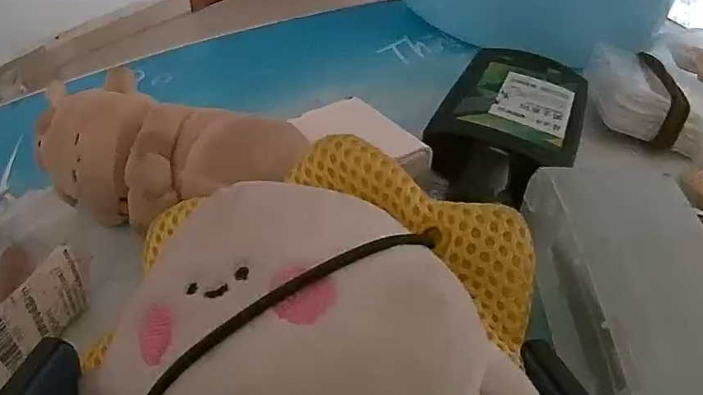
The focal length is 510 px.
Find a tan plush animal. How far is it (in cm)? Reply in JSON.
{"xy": [157, 147], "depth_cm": 15.8}
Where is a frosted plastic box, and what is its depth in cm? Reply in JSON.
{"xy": [643, 289], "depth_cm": 11.4}
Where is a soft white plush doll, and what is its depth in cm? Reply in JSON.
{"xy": [288, 378], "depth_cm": 7.7}
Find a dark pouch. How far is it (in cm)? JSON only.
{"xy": [519, 114], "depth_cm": 19.0}
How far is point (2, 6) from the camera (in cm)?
123.1
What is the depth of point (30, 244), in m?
0.13
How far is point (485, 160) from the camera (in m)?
0.17
